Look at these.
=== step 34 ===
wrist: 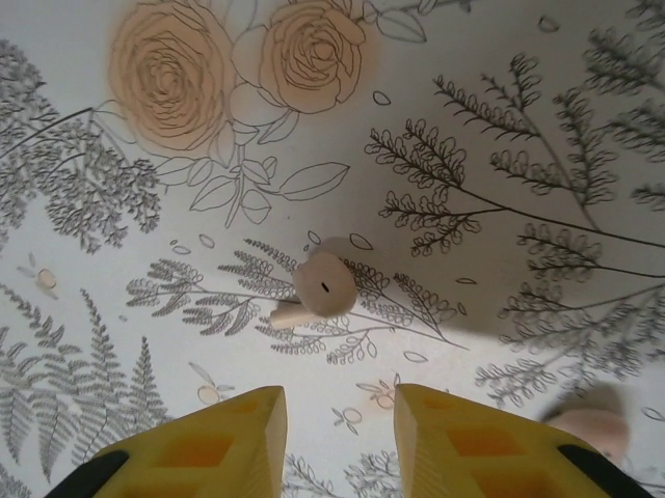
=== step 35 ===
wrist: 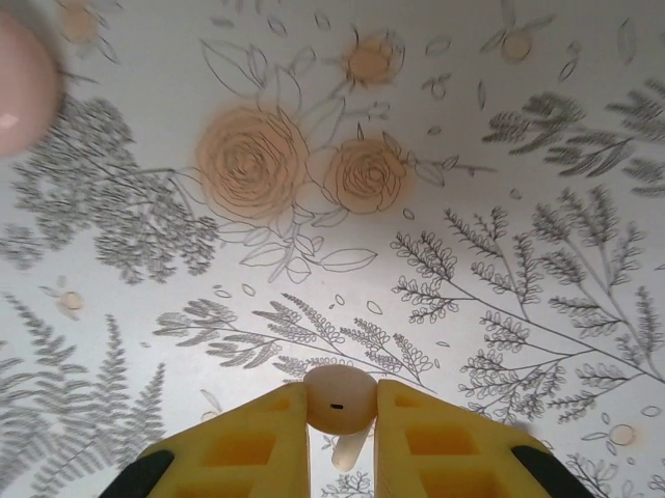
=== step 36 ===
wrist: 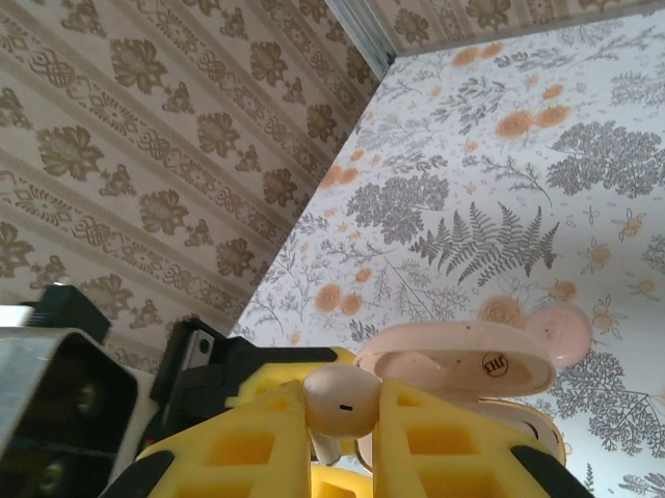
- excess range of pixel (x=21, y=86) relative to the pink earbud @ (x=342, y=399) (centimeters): 37.1
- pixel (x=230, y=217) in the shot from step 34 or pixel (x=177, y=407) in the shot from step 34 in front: pixel (x=230, y=217) in the shot from step 34
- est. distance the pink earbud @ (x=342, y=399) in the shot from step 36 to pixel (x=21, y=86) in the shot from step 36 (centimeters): 55.6
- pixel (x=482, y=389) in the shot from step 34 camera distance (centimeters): 11.3
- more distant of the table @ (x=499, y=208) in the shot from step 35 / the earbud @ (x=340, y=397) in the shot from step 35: table
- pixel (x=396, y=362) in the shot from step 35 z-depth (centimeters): 15.5
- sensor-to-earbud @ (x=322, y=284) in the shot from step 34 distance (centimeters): 10.8
